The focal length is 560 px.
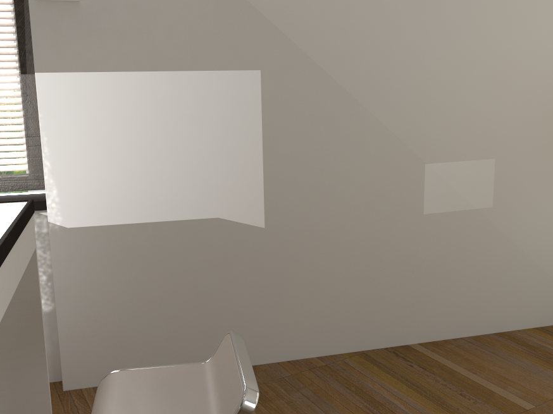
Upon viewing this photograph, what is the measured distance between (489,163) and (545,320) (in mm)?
1182

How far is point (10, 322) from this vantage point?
227 centimetres

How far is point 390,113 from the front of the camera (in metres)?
3.14

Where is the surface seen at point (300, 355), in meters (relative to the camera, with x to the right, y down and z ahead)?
(0.14, 0.87, 3.29)

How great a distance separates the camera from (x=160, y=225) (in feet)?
9.54

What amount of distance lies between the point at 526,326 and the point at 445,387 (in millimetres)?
1040

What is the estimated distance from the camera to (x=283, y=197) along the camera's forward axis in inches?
121

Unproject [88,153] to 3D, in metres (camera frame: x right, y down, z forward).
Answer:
(-0.93, -0.26, 2.73)

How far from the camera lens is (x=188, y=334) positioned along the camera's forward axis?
307cm

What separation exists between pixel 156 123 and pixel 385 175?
131 centimetres

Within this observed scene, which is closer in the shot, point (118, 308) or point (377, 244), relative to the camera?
point (118, 308)

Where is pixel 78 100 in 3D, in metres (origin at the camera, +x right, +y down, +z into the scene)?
(-0.95, -0.52, 2.67)

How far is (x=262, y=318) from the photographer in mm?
3175

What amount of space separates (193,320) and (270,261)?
0.53 m

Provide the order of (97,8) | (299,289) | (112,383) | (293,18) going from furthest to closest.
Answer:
(299,289) > (293,18) > (97,8) > (112,383)

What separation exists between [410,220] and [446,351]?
0.82 meters

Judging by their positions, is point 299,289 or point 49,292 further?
point 299,289

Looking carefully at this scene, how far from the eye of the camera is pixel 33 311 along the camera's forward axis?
2.29m

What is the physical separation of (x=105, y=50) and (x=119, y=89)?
0.63 ft

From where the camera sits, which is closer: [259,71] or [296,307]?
[259,71]

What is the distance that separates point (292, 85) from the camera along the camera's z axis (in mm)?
2951

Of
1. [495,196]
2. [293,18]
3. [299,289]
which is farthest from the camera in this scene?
[495,196]

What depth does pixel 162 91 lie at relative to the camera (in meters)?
2.77
